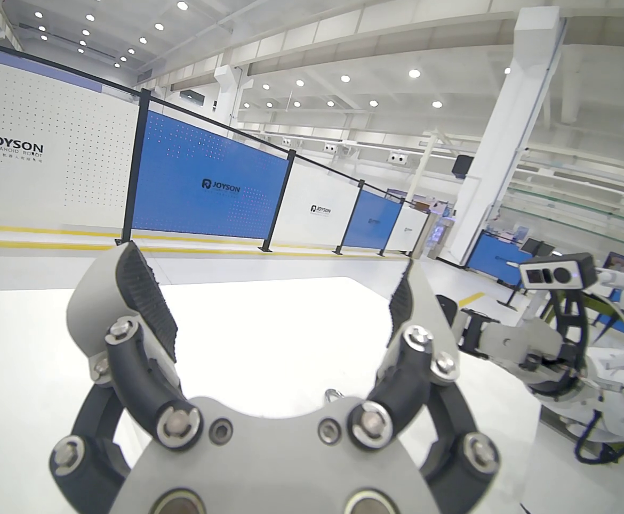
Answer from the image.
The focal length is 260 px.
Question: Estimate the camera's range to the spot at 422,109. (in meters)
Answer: 6.456 meters

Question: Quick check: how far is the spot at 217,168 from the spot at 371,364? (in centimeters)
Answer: 217.6 centimeters

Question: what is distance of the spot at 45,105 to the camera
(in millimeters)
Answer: 1242 millimeters

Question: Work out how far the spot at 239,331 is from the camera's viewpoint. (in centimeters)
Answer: 44.4 centimeters

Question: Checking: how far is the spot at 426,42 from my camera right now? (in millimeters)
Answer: 4960 millimeters

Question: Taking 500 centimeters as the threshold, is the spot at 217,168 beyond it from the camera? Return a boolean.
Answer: false

